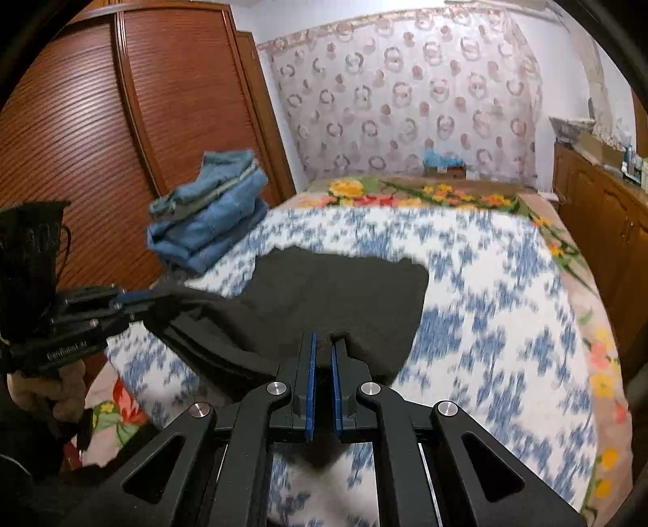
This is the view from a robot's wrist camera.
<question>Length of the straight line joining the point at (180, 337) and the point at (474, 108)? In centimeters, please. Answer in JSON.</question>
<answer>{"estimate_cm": 217.6}</answer>
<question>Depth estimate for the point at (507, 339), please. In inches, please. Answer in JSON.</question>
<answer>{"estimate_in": 7.6}</answer>
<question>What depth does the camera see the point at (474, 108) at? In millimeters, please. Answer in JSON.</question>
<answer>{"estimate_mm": 1328}</answer>
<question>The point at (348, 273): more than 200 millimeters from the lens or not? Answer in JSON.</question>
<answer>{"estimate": true}</answer>
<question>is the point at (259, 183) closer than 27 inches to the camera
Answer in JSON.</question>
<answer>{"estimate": true}</answer>
